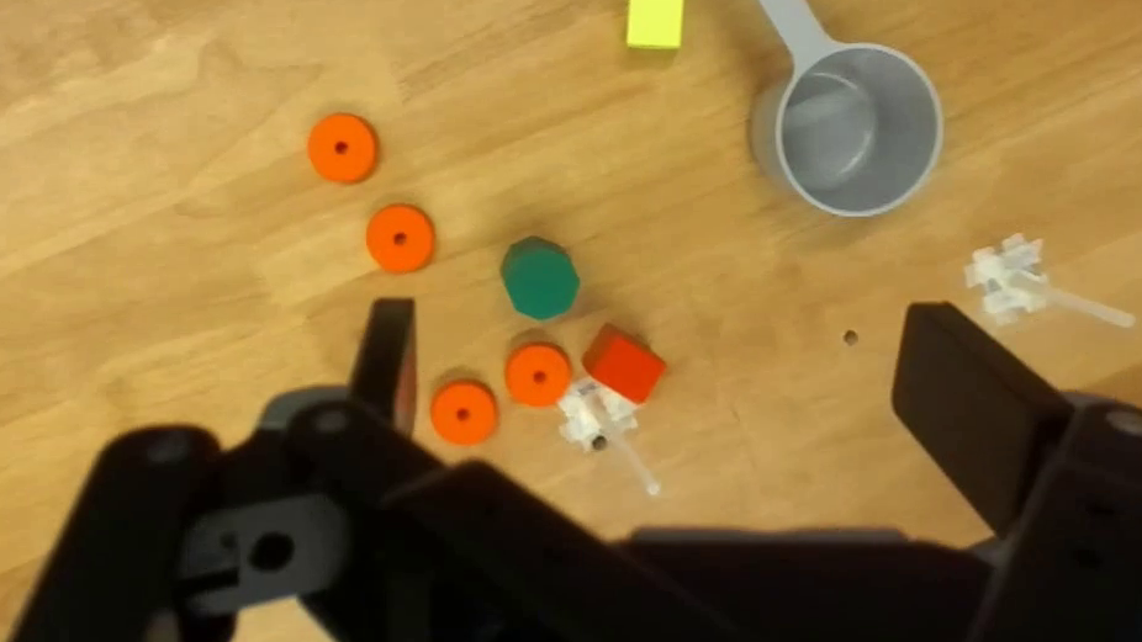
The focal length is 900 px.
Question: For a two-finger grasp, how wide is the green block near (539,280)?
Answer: Somewhere near 3.8 centimeters.

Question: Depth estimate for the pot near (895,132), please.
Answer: Roughly 49.0 centimeters from the viewpoint.

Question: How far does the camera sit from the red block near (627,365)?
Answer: 48.6 centimeters, roughly.

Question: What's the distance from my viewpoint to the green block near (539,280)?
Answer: Maybe 47.1 centimeters.

